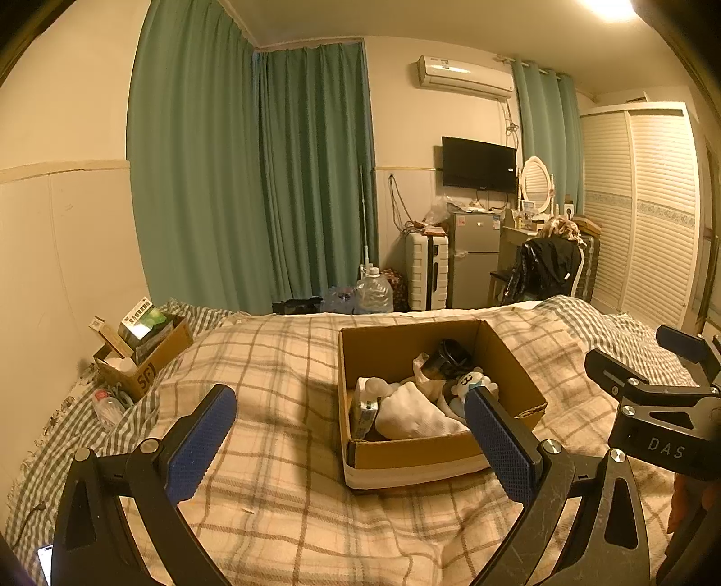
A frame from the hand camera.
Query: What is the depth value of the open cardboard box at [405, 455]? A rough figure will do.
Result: I'd say 22 centimetres.
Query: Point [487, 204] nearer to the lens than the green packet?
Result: No.
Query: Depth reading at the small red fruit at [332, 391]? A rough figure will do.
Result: I can't answer that: there isn't a small red fruit in the photo.
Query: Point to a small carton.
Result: [362, 413]
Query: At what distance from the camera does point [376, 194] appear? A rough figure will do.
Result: Point [376, 194] sits about 218 centimetres away.
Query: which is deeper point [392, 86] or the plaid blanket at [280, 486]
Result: Point [392, 86] is the farther one.
